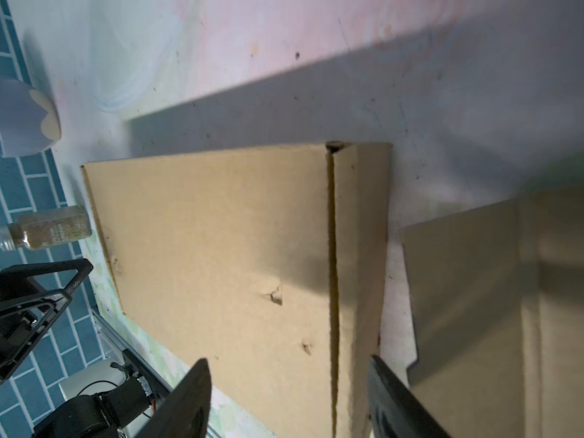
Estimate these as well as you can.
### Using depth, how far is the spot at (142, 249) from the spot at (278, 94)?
159 millimeters.

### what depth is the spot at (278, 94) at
154 millimeters.

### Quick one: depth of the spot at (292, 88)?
147 millimeters.

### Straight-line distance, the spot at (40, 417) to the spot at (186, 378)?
832 millimeters.

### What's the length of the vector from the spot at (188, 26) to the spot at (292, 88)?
107 millimeters.

